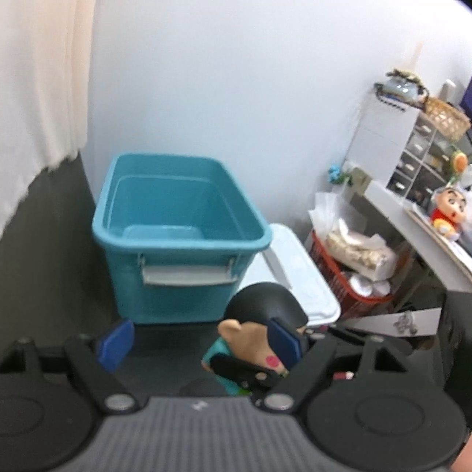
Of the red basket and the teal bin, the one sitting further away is the teal bin.
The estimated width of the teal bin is 19 centimetres.
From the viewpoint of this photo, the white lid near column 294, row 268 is 48 centimetres away.
